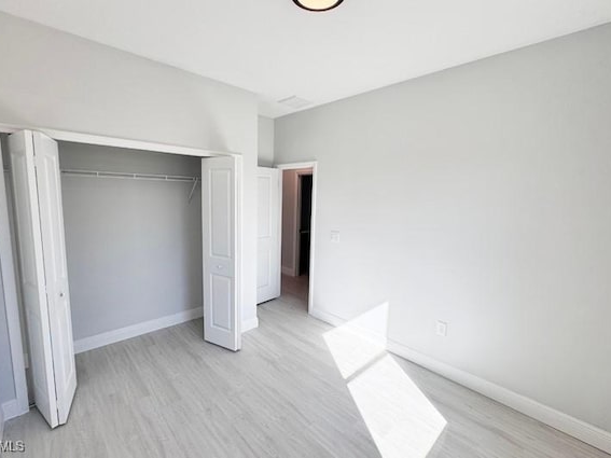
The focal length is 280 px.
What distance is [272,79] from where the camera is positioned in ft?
9.37

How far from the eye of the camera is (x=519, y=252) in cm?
228

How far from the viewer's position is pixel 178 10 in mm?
1797

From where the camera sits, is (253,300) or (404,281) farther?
(253,300)

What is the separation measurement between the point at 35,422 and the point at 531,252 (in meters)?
3.87

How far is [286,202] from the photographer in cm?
584

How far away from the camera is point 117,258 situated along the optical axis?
3014 millimetres

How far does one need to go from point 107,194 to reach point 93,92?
1065 mm

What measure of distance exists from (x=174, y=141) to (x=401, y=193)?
7.63ft

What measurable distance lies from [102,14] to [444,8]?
2.22 metres

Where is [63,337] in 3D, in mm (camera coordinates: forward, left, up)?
(1998, 1770, -793)

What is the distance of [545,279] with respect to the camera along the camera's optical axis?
86.0 inches

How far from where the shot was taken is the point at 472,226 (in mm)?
2512

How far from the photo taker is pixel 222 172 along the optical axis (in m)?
2.83

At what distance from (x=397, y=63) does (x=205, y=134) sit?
1.95 meters

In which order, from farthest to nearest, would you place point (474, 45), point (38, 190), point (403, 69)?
point (403, 69) → point (474, 45) → point (38, 190)

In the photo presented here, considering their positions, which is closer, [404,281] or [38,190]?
[38,190]

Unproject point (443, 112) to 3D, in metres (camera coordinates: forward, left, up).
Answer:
(2.62, -1.26, 1.06)

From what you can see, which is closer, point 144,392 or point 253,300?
point 144,392

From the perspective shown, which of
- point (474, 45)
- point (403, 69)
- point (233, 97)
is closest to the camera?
point (474, 45)

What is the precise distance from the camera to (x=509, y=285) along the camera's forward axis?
92.1 inches

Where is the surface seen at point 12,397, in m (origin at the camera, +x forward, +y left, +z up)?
(1.99, 2.14, -1.23)

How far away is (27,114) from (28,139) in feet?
1.52
